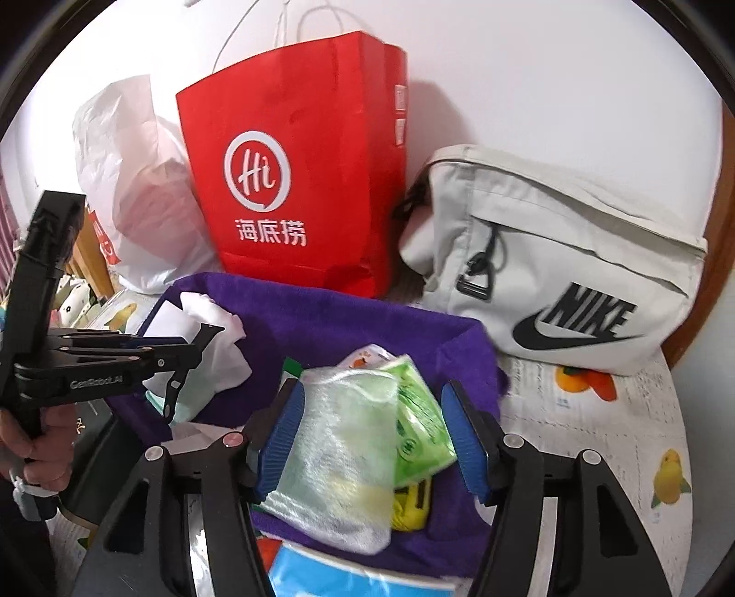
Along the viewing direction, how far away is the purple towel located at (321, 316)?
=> about 280 mm
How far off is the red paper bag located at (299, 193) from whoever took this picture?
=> about 231 mm
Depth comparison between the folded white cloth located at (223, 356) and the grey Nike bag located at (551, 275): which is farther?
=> the folded white cloth
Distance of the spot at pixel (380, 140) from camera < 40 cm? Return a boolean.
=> true
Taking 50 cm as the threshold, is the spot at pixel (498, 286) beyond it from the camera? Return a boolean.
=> false
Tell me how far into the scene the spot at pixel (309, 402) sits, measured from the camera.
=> about 174 mm
